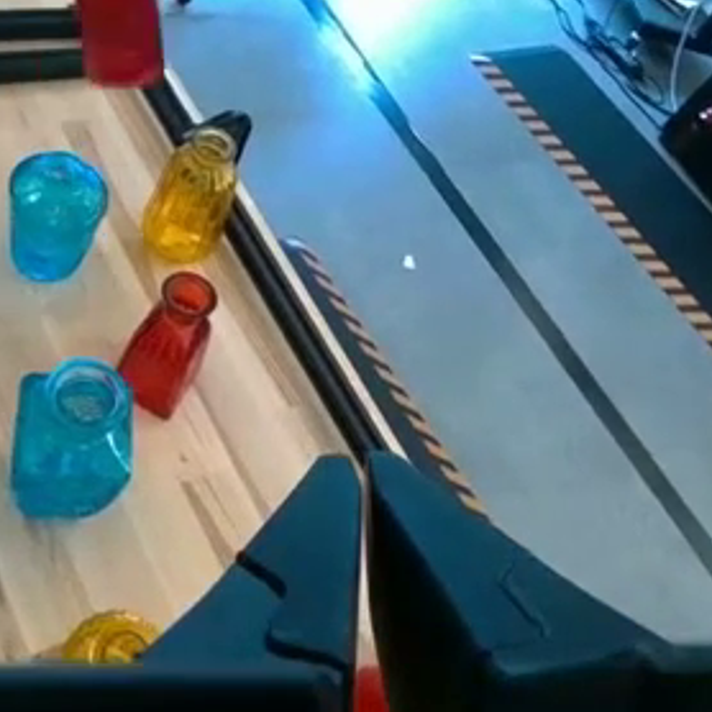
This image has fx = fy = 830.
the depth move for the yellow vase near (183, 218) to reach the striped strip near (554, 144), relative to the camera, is farther
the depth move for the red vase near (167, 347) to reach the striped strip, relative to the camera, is farther
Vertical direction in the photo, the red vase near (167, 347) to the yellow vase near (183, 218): up.
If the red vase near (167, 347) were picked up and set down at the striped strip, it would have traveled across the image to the right.
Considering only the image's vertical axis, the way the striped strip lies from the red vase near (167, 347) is up.
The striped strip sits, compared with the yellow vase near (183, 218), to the right in the photo.
